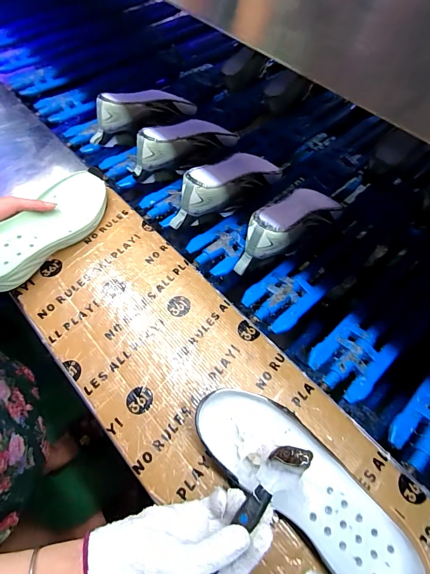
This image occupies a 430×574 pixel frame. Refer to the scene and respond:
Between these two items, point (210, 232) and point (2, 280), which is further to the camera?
point (210, 232)

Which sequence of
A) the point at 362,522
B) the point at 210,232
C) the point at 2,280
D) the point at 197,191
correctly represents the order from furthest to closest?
the point at 210,232, the point at 197,191, the point at 2,280, the point at 362,522

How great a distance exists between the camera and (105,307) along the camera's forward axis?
18.87 inches

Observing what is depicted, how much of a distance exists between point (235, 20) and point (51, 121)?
2.143 ft

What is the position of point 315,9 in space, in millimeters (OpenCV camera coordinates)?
(67, -184, 218)

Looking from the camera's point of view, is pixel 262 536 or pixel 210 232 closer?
pixel 262 536

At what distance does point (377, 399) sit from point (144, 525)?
50.3 cm

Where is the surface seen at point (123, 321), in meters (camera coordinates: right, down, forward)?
(-0.130, 0.050, 0.468)

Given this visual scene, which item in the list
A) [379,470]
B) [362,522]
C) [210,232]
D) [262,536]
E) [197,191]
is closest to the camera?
[262,536]

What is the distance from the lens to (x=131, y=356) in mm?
444

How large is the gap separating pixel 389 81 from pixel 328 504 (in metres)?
0.39

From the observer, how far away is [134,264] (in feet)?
1.69

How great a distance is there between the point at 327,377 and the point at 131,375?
27.4 cm

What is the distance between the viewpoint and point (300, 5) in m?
0.22

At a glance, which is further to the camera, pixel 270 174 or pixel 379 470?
pixel 270 174

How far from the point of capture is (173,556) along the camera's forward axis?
291 millimetres

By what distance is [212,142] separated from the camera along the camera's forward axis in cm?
66.1

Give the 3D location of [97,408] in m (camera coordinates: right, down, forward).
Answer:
(-0.148, 0.153, 0.412)

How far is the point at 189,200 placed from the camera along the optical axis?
538mm

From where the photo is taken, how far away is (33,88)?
817mm

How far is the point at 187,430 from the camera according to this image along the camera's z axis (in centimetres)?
40.2

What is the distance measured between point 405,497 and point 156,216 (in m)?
0.55

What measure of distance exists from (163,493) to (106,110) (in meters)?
0.65
